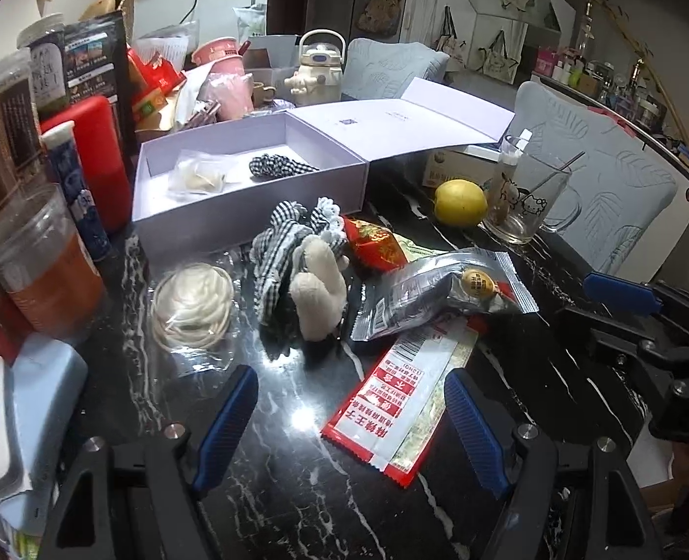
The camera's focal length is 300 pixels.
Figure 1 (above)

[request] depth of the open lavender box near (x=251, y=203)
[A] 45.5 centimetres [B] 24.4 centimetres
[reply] B
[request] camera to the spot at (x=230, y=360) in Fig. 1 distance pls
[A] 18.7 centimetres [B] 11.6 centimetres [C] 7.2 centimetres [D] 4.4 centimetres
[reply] A
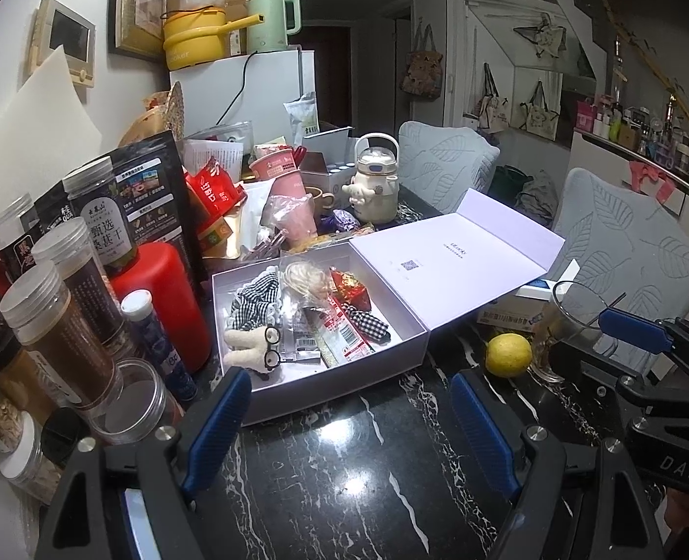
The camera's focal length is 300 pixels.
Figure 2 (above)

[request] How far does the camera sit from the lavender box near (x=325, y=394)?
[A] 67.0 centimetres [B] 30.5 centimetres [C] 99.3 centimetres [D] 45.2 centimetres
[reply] B
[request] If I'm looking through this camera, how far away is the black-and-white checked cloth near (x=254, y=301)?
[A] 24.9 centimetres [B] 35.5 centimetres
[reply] B
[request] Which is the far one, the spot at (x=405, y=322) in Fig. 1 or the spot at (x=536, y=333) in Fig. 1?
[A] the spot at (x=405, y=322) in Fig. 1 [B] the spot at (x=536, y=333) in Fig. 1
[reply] B
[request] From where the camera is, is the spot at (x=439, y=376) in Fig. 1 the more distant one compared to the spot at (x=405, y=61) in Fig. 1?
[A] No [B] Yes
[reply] A
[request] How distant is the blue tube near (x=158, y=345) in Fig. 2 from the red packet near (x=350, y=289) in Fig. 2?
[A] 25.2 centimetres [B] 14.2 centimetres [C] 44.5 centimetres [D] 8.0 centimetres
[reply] A
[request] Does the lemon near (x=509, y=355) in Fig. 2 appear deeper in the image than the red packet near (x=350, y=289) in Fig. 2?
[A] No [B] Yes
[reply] A
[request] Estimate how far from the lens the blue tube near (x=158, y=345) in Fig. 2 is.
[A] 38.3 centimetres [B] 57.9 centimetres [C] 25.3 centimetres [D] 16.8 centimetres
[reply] C
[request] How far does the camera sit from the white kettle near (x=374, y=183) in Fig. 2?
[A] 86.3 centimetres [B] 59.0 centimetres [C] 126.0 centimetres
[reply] B
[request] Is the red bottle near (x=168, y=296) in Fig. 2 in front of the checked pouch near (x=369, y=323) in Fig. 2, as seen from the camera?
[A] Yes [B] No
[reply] A
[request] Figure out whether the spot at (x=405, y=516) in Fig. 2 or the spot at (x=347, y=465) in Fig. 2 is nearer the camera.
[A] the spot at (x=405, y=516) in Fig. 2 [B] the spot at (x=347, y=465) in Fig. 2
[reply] A
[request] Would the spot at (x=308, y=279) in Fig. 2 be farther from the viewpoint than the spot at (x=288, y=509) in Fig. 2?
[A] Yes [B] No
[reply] A
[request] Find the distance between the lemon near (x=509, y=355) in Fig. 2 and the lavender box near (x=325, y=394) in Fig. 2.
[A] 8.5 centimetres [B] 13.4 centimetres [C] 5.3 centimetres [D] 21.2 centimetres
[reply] D
